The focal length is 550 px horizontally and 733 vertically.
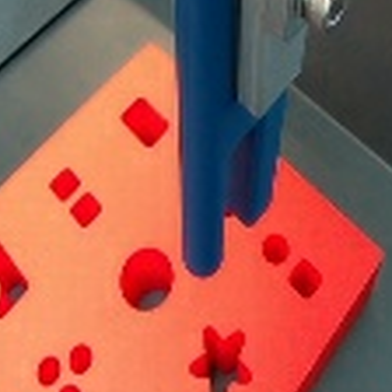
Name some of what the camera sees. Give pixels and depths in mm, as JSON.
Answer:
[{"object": "flat red board", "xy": [124, 330], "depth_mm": 351}, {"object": "bar", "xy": [211, 120], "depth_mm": 142}]

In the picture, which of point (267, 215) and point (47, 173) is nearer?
point (267, 215)

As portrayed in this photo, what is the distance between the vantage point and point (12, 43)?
522 millimetres

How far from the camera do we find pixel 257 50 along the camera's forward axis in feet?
0.406

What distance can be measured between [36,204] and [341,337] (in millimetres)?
226

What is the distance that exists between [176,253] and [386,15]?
0.207 metres

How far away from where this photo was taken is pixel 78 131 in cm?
42.1

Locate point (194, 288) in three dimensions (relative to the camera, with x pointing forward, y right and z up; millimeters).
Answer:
(361, -1, -45)

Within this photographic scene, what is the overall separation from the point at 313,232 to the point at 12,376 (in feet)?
0.677

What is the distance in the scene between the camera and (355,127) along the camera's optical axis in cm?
46.0

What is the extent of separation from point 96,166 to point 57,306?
0.281ft

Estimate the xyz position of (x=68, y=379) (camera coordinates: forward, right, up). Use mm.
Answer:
(340, -78, -84)

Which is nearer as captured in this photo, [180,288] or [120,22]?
[180,288]

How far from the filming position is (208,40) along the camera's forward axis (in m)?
0.124

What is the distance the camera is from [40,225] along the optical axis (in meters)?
0.387

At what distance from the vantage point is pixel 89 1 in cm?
55.4

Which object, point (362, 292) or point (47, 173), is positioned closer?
point (362, 292)

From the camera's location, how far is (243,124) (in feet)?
0.490
